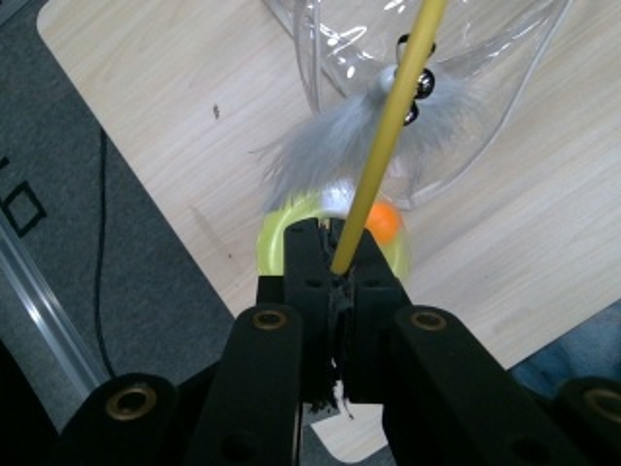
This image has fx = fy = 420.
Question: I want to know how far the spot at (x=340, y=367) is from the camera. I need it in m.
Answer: around 0.090 m

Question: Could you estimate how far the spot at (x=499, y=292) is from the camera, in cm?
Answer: around 42.0 cm

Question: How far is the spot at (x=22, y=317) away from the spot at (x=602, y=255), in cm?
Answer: around 133.0 cm

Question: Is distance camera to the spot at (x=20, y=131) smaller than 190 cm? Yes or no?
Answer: yes

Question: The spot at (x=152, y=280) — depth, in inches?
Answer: around 43.5 in

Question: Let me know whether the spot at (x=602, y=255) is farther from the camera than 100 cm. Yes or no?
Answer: no

